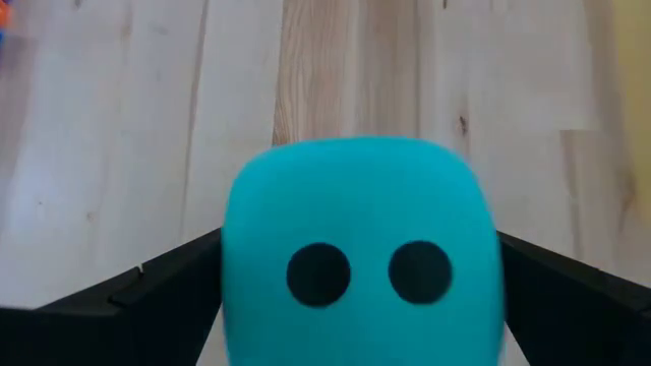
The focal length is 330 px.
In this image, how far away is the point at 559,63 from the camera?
0.18m

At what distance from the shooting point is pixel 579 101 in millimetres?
179

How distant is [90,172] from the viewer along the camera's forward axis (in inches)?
6.93

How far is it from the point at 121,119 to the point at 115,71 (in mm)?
29

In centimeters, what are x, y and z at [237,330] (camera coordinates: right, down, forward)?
(-2.4, 3.9, 8.8)

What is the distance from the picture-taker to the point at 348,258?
3.51 inches

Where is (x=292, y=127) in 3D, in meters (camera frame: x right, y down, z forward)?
(-0.019, -0.030, 0.179)

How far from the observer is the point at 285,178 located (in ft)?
0.30

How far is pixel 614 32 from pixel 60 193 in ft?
1.04

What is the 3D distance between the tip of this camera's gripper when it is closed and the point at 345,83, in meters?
0.10

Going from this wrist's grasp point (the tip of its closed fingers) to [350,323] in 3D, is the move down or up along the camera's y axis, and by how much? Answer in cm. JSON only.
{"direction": "down", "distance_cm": 1.8}

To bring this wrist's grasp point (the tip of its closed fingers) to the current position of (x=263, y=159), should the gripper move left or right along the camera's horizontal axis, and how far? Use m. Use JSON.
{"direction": "left", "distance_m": 0.029}

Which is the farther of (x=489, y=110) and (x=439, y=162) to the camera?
(x=489, y=110)

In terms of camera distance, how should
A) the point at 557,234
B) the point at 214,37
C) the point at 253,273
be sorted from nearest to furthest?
the point at 253,273
the point at 557,234
the point at 214,37

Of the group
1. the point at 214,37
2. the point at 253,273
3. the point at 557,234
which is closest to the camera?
the point at 253,273

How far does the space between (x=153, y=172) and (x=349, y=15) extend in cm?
13.9

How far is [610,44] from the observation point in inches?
7.26

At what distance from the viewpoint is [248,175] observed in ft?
0.32

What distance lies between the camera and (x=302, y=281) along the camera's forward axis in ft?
0.29

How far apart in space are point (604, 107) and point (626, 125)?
0.01 metres

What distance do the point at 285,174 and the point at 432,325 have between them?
0.185 ft

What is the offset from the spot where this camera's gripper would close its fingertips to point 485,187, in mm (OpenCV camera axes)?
(72, -17, 63)

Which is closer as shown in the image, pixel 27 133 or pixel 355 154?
pixel 355 154

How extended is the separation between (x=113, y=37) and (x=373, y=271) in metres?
0.20

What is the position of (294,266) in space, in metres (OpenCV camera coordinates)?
(-0.009, 0.022, 0.089)

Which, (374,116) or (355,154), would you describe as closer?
(355,154)

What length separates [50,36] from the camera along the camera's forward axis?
19.0 cm
